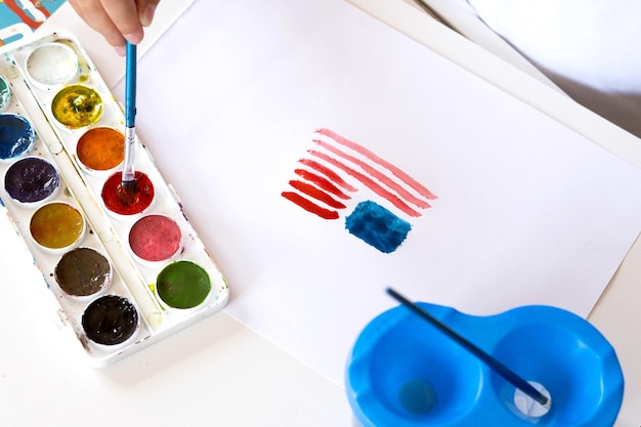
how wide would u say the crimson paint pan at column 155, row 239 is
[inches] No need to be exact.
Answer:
1 inch
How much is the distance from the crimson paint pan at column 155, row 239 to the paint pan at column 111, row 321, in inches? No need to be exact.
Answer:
2 inches
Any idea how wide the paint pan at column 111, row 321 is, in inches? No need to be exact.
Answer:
1 inch
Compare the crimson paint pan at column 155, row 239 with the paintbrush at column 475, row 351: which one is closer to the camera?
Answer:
the paintbrush
